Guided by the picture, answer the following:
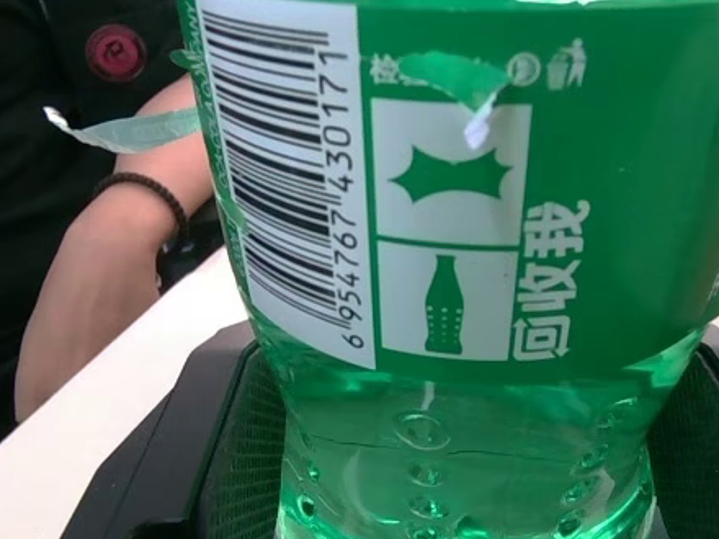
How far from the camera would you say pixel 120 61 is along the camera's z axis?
1.815 feet

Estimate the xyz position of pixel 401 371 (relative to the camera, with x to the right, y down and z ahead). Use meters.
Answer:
(0.004, 0.010, 0.064)

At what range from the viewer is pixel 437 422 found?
2.67 inches

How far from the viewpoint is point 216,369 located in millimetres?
77

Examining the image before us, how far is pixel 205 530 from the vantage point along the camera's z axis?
62mm

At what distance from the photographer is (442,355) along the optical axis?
0.061m

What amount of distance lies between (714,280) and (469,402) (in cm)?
2.7

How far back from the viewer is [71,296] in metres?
0.425

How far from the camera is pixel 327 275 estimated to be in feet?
0.199

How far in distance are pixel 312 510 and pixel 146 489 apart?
3.1 cm

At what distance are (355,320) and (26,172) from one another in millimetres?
500

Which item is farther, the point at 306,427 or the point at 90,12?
the point at 90,12

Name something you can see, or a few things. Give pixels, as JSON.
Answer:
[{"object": "bottle", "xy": [481, 198]}]

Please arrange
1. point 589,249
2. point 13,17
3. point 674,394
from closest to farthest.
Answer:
point 589,249
point 674,394
point 13,17

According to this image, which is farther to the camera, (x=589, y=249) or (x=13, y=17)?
(x=13, y=17)

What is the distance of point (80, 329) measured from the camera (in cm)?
42.1

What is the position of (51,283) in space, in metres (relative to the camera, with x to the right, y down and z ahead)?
(-0.206, 0.009, 0.443)
